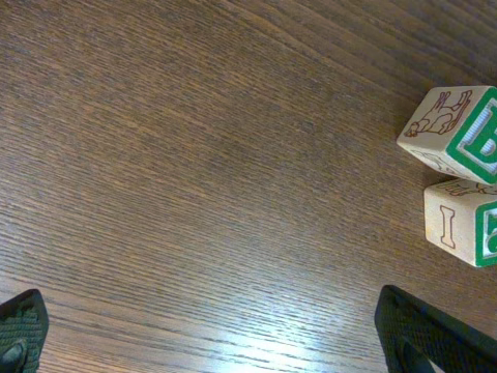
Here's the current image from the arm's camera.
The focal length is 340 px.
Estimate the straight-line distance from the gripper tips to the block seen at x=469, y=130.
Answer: 12.0 cm
